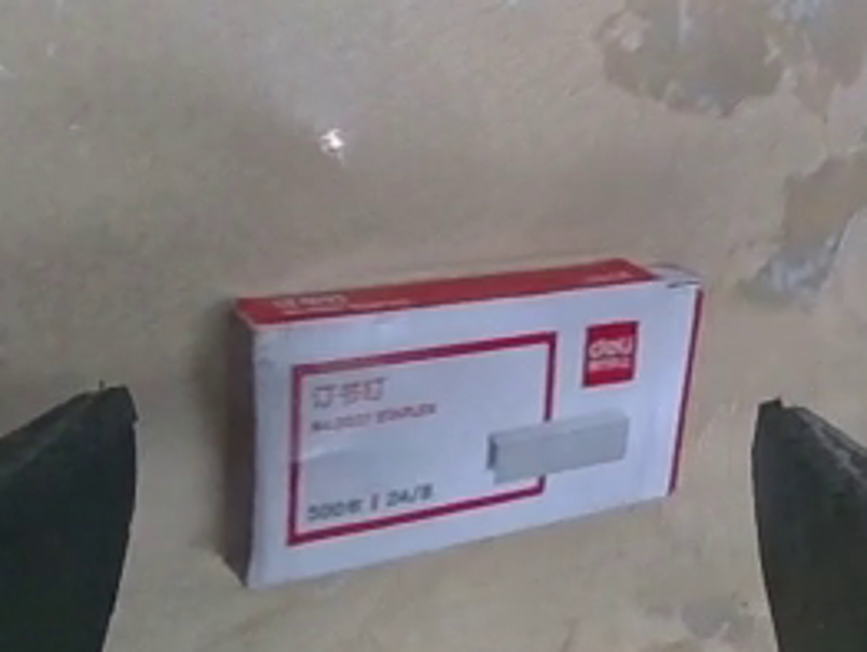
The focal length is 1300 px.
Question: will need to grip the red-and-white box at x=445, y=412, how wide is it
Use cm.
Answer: 3.9

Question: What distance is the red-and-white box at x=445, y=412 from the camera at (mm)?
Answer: 186

